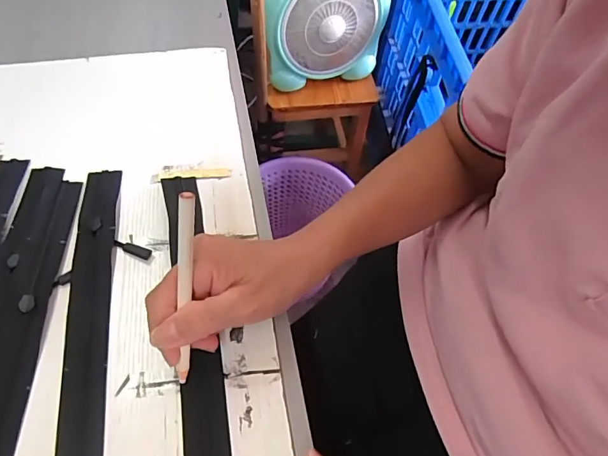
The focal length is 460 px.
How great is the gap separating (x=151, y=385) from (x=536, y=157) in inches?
11.19

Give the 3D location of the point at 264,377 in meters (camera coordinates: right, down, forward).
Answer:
(-0.029, 0.107, 0.329)

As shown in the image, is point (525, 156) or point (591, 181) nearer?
point (591, 181)

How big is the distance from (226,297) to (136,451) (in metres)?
0.12

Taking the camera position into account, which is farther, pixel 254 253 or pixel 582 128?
pixel 254 253

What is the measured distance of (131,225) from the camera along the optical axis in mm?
383

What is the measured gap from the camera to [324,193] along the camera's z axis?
42.96 inches

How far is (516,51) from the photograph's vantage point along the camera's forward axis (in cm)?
30.6

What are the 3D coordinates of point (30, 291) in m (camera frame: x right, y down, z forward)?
(-0.206, 0.048, 0.335)

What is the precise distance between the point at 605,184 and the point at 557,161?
1.05 inches

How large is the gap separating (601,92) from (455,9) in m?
0.99

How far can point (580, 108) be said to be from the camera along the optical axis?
246 millimetres

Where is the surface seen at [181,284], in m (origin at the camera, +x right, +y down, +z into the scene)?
(-0.077, 0.035, 0.285)

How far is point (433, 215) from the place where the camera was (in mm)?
413

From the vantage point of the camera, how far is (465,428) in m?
0.39

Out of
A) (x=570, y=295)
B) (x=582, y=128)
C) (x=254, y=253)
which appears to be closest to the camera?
(x=582, y=128)

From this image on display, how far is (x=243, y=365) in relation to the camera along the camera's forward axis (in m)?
0.33

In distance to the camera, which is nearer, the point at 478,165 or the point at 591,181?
the point at 591,181

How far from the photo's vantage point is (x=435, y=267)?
1.426 ft

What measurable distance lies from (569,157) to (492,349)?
163 mm

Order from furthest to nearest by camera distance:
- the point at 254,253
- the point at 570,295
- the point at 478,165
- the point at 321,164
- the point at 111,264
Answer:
1. the point at 321,164
2. the point at 478,165
3. the point at 111,264
4. the point at 254,253
5. the point at 570,295

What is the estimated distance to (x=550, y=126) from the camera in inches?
10.32

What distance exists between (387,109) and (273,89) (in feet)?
1.16
